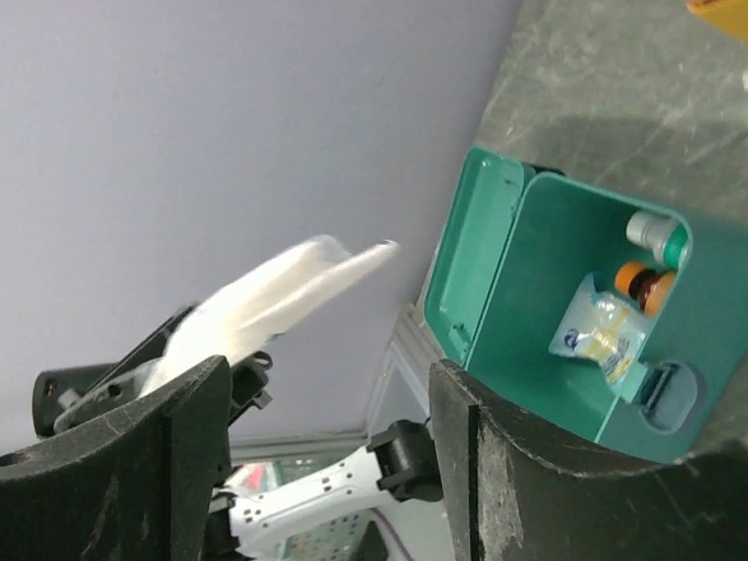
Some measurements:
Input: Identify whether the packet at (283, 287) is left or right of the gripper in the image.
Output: For the packet at (283, 287), it's left.
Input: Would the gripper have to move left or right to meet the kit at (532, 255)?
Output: I'd say right.
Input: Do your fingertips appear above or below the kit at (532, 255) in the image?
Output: The fingertips appear below the kit at (532, 255) in the image.
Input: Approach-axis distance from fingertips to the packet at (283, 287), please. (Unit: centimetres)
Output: Looks like 4.8 cm.
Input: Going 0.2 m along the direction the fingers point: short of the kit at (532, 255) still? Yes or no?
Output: yes
